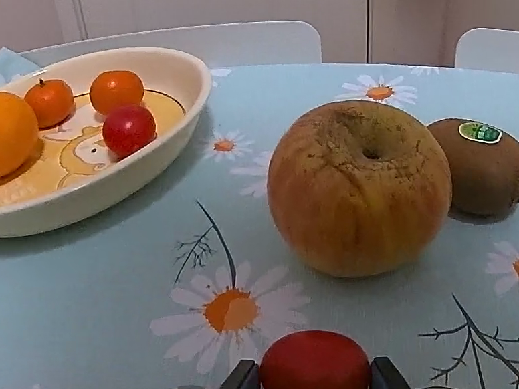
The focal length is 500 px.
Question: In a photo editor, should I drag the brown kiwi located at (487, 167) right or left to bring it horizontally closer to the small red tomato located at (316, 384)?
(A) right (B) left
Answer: B

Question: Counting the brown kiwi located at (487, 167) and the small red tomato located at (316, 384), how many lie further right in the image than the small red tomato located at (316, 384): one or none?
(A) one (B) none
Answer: A

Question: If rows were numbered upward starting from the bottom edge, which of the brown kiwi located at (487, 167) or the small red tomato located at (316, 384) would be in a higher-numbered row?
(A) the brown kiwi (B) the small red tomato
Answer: A

